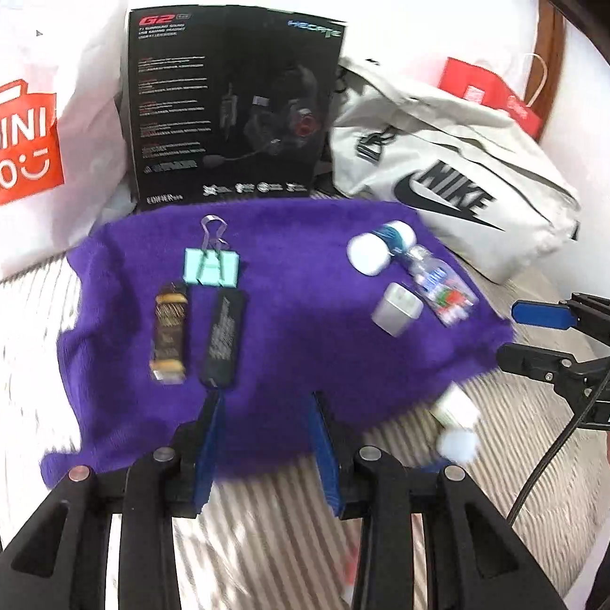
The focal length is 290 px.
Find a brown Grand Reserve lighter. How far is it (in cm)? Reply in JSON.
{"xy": [170, 314], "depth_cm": 19.7}
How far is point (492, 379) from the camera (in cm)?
20.8
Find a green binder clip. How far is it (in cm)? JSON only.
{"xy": [212, 263], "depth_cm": 22.3}
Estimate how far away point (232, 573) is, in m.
0.117
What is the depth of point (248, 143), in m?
0.262
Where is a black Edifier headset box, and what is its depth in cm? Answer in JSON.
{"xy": [230, 89], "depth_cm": 20.6}
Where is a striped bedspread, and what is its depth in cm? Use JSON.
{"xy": [266, 543], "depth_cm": 13.0}
